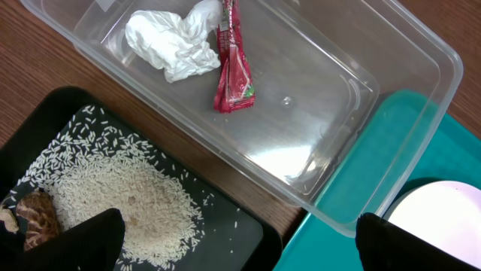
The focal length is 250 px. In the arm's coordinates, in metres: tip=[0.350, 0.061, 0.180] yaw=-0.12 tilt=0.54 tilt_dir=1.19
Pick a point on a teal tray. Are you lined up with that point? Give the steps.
Teal tray: pixel (319, 249)
Spot straight below the gripper: (215, 176)
Error right in the picture ≈ 0.124 m
Error up in the picture ≈ -0.086 m
Picture right, in the arm's axes = (cos(yaw), sin(yaw)) = (cos(-0.12), sin(-0.12)) = (0.993, -0.120)
Picture up, in the arm's axes = (-sin(yaw), cos(yaw)) = (0.120, 0.993)
Move = error right × picture right + error up × picture up = 0.124 × (0.993, -0.120) + (-0.086) × (0.120, 0.993) = (0.113, -0.100) m
Target = tip + move = (0.350, 0.061) + (0.113, -0.100) = (0.463, -0.039) m
Distance to move = √(0.113² + (-0.100)²) = 0.151 m
Lined up (within 0.02 m)? 0.151 ≥ 0.02, so no
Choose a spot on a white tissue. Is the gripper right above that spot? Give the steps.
White tissue: pixel (166, 38)
Spot straight below the gripper: (215, 176)
Error right in the picture ≈ -0.049 m
Error up in the picture ≈ 0.130 m
Picture right, in the arm's axes = (cos(yaw), sin(yaw)) = (cos(-0.12), sin(-0.12)) = (0.993, -0.120)
Picture up, in the arm's axes = (-sin(yaw), cos(yaw)) = (0.120, 0.993)
Move = error right × picture right + error up × picture up = -0.049 × (0.993, -0.120) + 0.130 × (0.120, 0.993) = (-0.033, 0.135) m
Target = tip + move = (0.350, 0.061) + (-0.033, 0.135) = (0.317, 0.196) m
Distance to move = √((-0.033)² + 0.135²) = 0.139 m
Lined up (within 0.02 m)? 0.139 ≥ 0.02, so no
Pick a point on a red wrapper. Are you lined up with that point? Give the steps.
Red wrapper: pixel (236, 95)
Spot straight below the gripper: (215, 176)
Error right in the picture ≈ 0.018 m
Error up in the picture ≈ 0.086 m
Picture right, in the arm's axes = (cos(yaw), sin(yaw)) = (cos(-0.12), sin(-0.12)) = (0.993, -0.120)
Picture up, in the arm's axes = (-sin(yaw), cos(yaw)) = (0.120, 0.993)
Move = error right × picture right + error up × picture up = 0.018 × (0.993, -0.120) + 0.086 × (0.120, 0.993) = (0.028, 0.083) m
Target = tip + move = (0.350, 0.061) + (0.028, 0.083) = (0.378, 0.144) m
Distance to move = √(0.028² + 0.083²) = 0.088 m
Lined up (within 0.02 m)? 0.088 ≥ 0.02, so no
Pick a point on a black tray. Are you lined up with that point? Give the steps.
Black tray: pixel (68, 98)
Spot straight below the gripper: (215, 176)
Error right in the picture ≈ -0.147 m
Error up in the picture ≈ 0.079 m
Picture right, in the arm's axes = (cos(yaw), sin(yaw)) = (cos(-0.12), sin(-0.12)) = (0.993, -0.120)
Picture up, in the arm's axes = (-sin(yaw), cos(yaw)) = (0.120, 0.993)
Move = error right × picture right + error up × picture up = -0.147 × (0.993, -0.120) + 0.079 × (0.120, 0.993) = (-0.136, 0.096) m
Target = tip + move = (0.350, 0.061) + (-0.136, 0.096) = (0.214, 0.157) m
Distance to move = √((-0.136)² + 0.096²) = 0.166 m
Lined up (within 0.02 m)? 0.166 ≥ 0.02, so no
